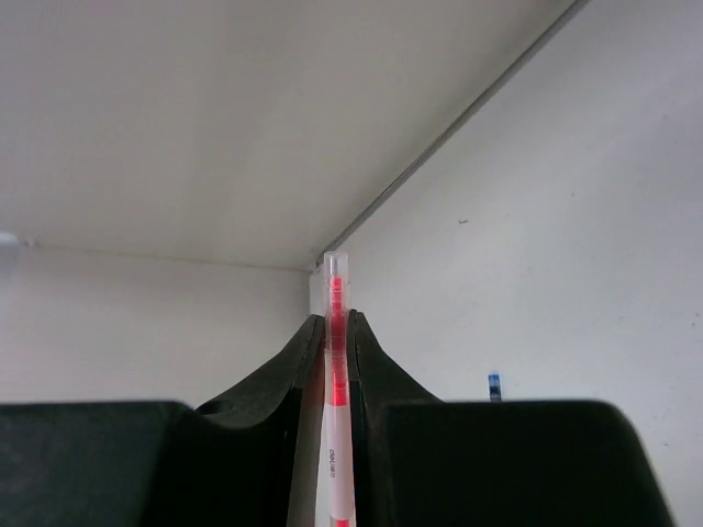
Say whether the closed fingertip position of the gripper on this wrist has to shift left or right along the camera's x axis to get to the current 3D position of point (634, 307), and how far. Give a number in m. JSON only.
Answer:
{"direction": "right", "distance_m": 0.215}

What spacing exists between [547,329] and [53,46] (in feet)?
1.799

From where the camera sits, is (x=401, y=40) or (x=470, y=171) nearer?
(x=401, y=40)

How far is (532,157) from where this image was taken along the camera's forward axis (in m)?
0.430

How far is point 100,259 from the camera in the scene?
85.1 cm

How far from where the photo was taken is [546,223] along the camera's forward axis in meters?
0.405

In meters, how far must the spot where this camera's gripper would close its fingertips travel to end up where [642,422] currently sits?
0.279

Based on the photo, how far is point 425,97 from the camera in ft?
1.716

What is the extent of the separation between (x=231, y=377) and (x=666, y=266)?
76.8cm

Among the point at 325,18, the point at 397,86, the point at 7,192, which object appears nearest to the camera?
the point at 325,18

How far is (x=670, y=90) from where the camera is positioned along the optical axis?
1.039 ft

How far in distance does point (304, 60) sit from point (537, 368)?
38.8 cm

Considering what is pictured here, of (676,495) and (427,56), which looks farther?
(427,56)

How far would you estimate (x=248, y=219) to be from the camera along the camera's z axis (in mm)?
772

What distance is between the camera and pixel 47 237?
0.786 meters

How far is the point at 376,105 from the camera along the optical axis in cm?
53.1

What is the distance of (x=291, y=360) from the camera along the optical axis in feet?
0.330

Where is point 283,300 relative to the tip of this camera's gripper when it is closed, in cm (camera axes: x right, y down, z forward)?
(-15.3, 5.7, 83.8)

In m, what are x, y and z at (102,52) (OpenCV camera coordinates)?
(-0.254, -0.217, 0.434)

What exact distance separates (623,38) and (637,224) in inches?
6.31

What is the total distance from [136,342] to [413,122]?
647mm

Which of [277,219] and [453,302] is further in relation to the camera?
[277,219]

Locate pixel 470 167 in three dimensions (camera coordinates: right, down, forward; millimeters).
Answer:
(139, -118, 515)

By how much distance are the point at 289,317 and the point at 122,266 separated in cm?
35.7

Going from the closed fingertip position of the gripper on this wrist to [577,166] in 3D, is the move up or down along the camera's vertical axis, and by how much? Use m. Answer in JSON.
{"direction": "up", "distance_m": 0.108}

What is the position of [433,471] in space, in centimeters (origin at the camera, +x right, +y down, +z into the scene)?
(0.6, 1.4, 3.0)

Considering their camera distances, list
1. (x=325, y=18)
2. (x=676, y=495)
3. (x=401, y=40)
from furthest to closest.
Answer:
(x=401, y=40) > (x=325, y=18) > (x=676, y=495)
